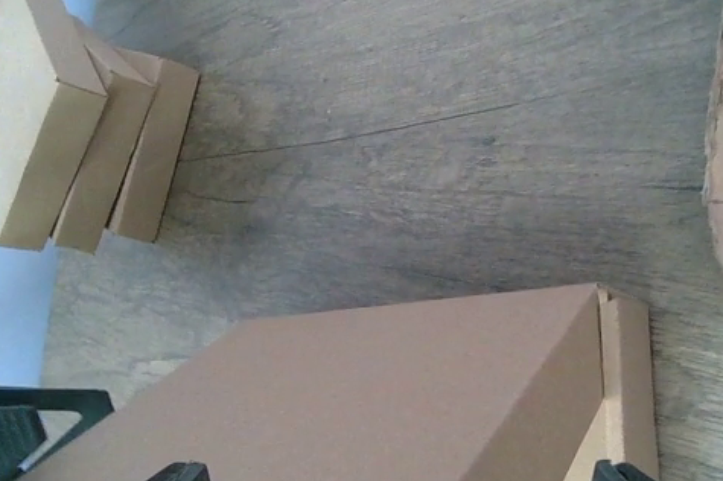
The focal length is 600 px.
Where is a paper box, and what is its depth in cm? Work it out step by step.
Pixel: (87, 206)
Edges: (94, 252), (115, 49)
Span in pixels = sqrt((115 - 94)**2 + (252 - 49)**2) = 204 px
Actual span ~ 14.9 cm
Depth = focal length * actual span / span in pixels = 600 * 14.9 / 204 = 43.8 cm
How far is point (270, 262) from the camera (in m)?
0.354
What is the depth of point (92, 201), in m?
0.420
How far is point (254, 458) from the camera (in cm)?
16.9
